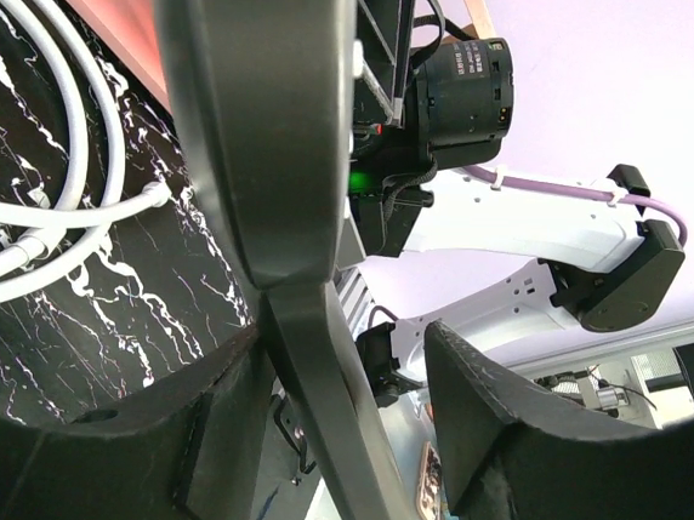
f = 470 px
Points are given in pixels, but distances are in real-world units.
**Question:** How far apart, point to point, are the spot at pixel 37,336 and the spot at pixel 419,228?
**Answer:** 28.7 cm

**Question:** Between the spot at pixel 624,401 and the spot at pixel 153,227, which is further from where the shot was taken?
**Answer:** The spot at pixel 624,401

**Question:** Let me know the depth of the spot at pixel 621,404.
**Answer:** 102.5 cm

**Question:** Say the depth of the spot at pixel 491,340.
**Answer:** 50.2 cm

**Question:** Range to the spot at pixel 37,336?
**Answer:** 34.2 cm

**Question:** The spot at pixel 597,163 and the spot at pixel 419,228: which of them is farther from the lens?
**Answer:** The spot at pixel 597,163

